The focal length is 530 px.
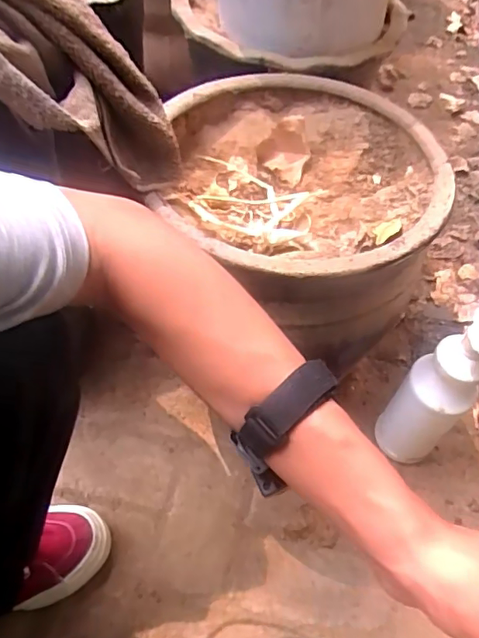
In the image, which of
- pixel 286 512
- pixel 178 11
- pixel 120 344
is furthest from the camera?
pixel 120 344

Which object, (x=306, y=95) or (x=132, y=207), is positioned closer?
(x=132, y=207)

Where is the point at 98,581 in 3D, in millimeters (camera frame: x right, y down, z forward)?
(-166, 318, 608)

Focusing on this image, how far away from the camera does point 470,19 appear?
1480 mm

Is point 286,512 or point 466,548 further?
point 286,512

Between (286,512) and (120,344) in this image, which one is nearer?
(286,512)

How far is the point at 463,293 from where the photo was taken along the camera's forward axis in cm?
89.6

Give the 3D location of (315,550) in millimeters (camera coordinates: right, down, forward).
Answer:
(98, 298, 626)

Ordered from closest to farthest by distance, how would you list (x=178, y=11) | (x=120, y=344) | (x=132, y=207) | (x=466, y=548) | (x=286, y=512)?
(x=466, y=548)
(x=132, y=207)
(x=286, y=512)
(x=178, y=11)
(x=120, y=344)

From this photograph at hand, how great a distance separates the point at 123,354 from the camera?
817 millimetres

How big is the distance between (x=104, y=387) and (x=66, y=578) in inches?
11.02

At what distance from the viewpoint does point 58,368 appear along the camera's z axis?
0.798 meters

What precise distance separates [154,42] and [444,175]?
0.770m

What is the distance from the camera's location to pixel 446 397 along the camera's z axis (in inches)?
22.70

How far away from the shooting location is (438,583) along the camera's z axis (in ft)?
0.774

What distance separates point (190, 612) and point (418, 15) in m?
1.577

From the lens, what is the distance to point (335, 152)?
2.057 feet

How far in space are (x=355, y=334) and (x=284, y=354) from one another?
0.274 m

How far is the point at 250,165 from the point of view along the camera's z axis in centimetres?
64.2

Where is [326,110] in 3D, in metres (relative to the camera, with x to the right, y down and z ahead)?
(0.109, -0.242, 0.660)

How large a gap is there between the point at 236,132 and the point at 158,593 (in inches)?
21.88

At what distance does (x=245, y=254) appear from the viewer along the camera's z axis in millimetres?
476

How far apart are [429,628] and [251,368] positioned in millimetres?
487
